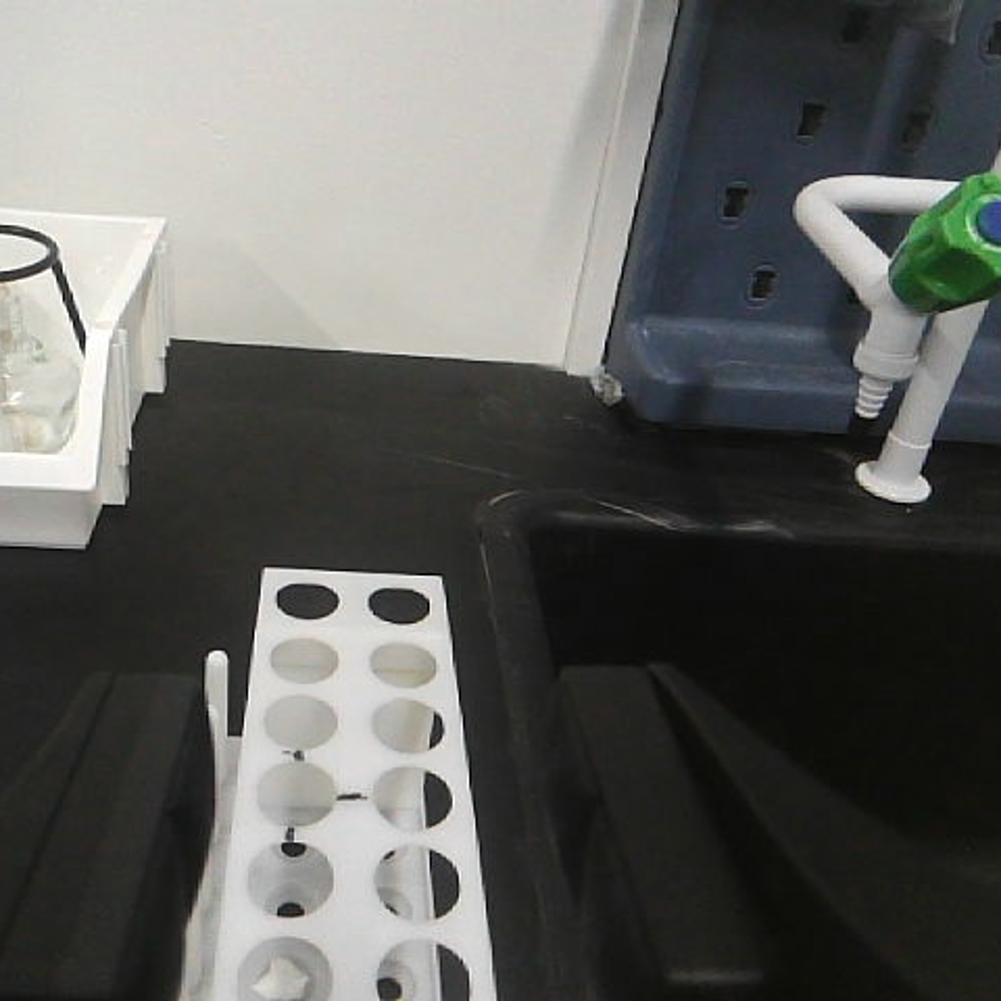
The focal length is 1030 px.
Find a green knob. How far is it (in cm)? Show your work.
Pixel: (970, 245)
Endpoints: (935, 206), (1000, 288)
Size in pixels = sqrt((1000 - 935)^2 + (288 - 206)^2) = 105 px
Actual size: about 3.8 cm
Distance from the camera = focal length * actual size / size in pixels = 1030 * 3.8 / 105 = 37.3 cm
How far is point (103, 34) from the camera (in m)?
0.670
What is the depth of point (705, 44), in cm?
64.4
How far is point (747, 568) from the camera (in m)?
0.625
